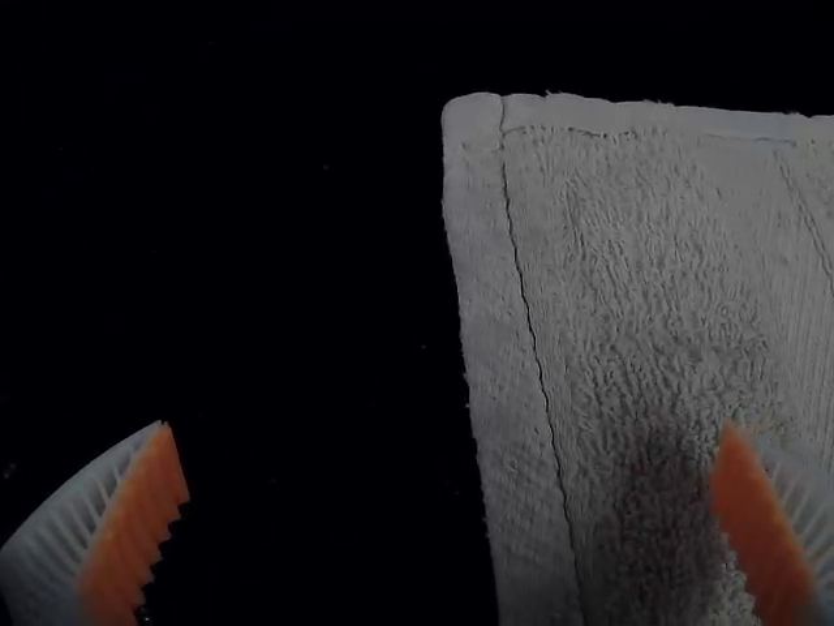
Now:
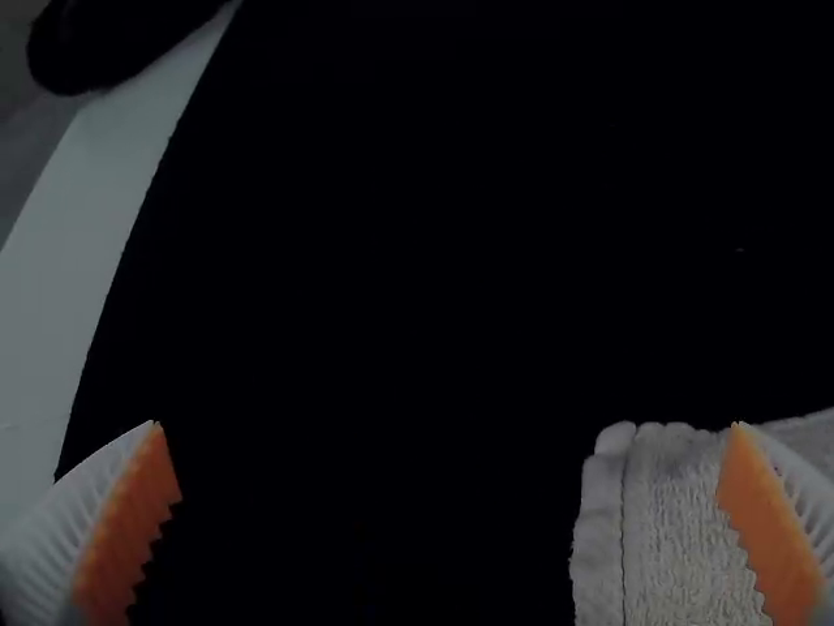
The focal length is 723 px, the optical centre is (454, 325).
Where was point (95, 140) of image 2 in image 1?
out of view
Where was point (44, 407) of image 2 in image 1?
out of view
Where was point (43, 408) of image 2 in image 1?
out of view
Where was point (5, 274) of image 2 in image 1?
out of view
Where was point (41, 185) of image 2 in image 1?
out of view
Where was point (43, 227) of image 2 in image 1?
out of view
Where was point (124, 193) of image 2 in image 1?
out of view
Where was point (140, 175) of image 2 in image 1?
out of view
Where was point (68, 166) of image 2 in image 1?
out of view
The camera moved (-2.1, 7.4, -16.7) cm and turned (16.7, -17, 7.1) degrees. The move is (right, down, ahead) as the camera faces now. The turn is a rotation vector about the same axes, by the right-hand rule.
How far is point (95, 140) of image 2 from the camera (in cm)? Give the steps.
In image 1: out of view, so can't triangulate
Depth ≈ 57.2 cm
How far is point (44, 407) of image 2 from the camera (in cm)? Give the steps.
In image 1: out of view, so can't triangulate
Depth ≈ 35.3 cm
